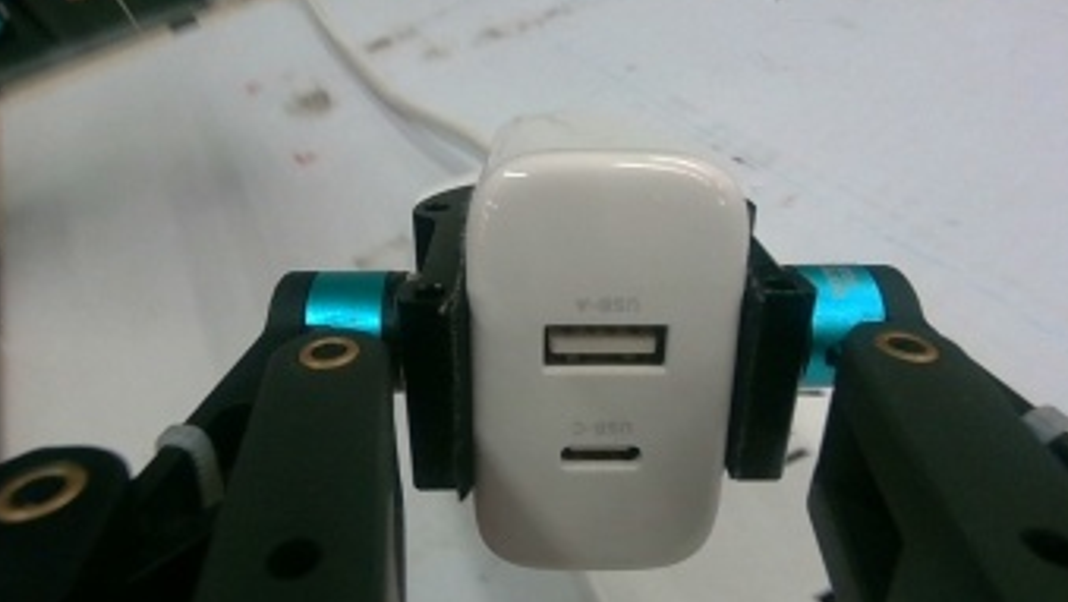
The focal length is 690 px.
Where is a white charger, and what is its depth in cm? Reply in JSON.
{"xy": [609, 219], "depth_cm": 7.4}
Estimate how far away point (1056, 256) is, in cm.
22.3
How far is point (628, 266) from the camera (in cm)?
7.6
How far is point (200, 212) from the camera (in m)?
0.327
